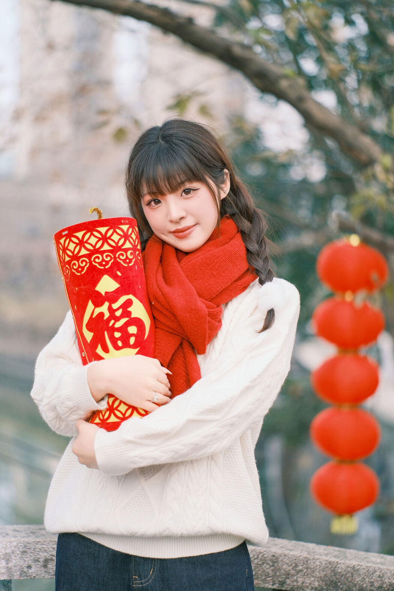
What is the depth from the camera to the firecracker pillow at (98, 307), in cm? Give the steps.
Edges: (91, 208), (133, 416)
Actual span across the line of sight ≈ 36.1 cm
Apparent span = √((133 − 91)² + (416 − 208)²) = 212 px
Focal length ≈ 1230 px
Distance from the camera = focal length × actual span / apparent span = 1230 × 36.1 / 212 = 209.4 cm
